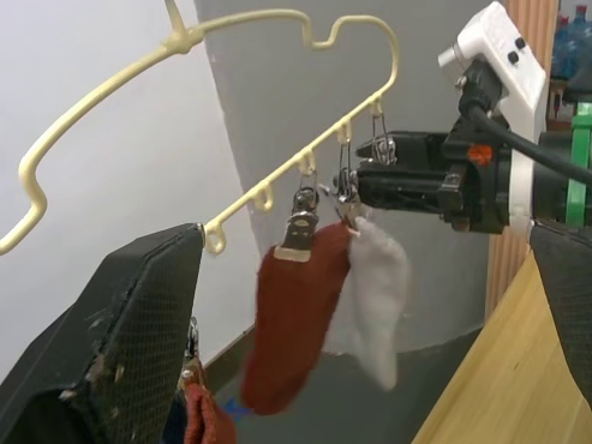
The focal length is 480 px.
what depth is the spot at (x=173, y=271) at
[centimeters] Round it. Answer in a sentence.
The camera sees the spot at (x=173, y=271) at a depth of 9 centimetres.
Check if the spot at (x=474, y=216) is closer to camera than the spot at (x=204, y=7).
yes
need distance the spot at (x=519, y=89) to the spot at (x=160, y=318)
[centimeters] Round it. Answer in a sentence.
The distance from the spot at (x=519, y=89) to the spot at (x=160, y=318) is 20 centimetres.
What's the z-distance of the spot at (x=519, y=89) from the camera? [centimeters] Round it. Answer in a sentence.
The depth of the spot at (x=519, y=89) is 21 centimetres.
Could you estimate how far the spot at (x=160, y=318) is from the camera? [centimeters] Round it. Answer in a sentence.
From the lens, the spot at (x=160, y=318) is about 8 centimetres away.
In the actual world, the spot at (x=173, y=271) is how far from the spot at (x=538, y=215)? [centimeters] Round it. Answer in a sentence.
As the crow flies, the spot at (x=173, y=271) to the spot at (x=538, y=215) is 20 centimetres.
